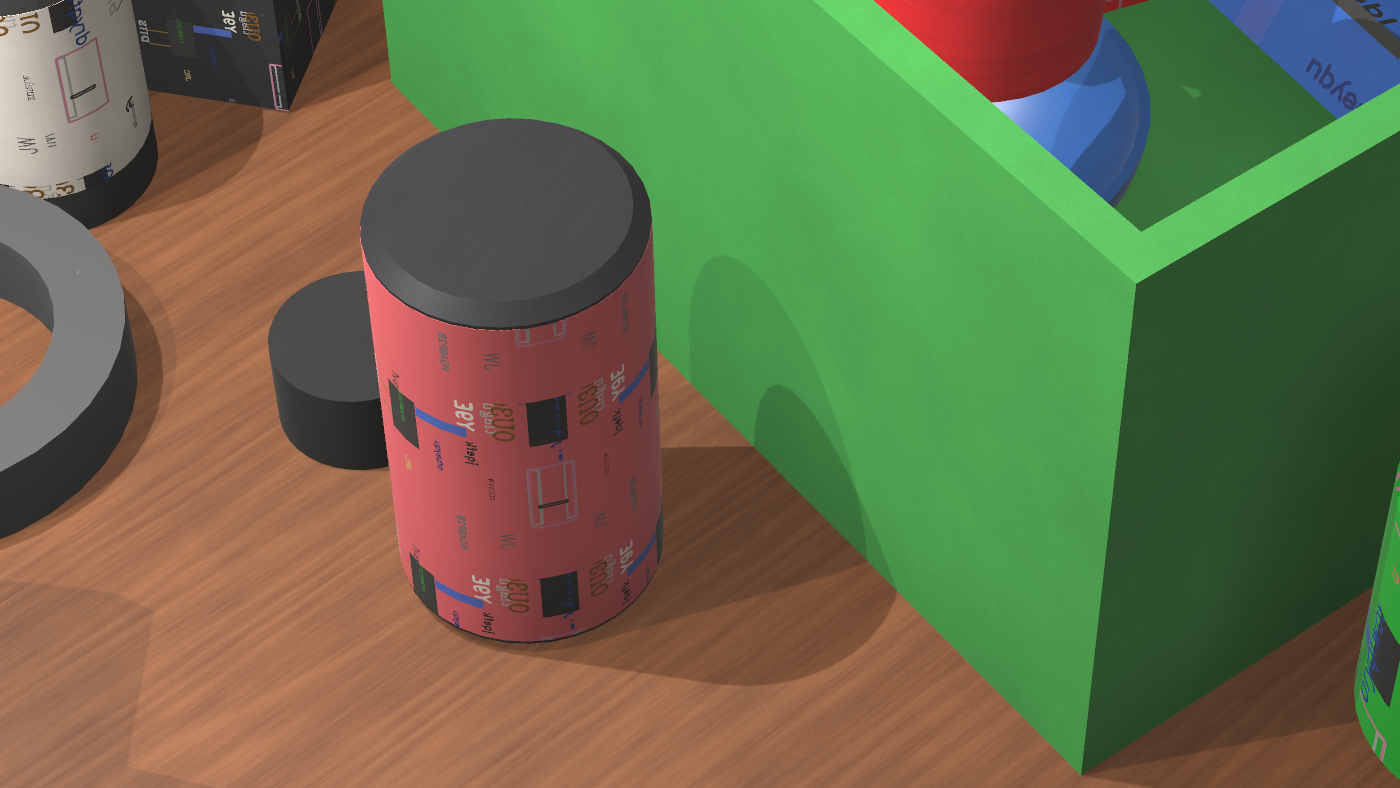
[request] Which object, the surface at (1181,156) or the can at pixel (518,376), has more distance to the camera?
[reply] surface at (1181,156)
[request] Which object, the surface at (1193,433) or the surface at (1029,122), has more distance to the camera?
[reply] surface at (1029,122)
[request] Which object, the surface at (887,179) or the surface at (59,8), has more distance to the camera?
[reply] surface at (59,8)
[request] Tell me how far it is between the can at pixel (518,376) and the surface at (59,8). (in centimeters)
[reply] 19.5
